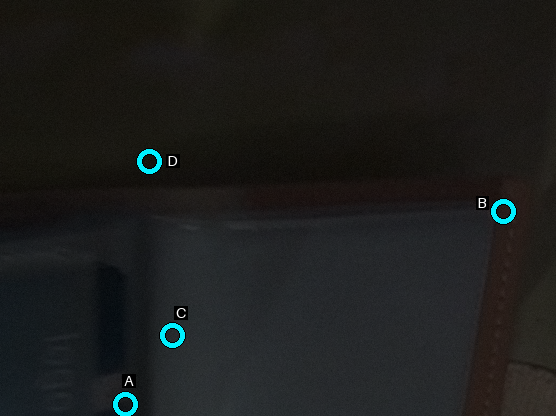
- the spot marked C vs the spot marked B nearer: the spot marked C
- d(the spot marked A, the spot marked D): 0.037 metres
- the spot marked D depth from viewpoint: 0.132 metres
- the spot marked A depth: 0.124 metres
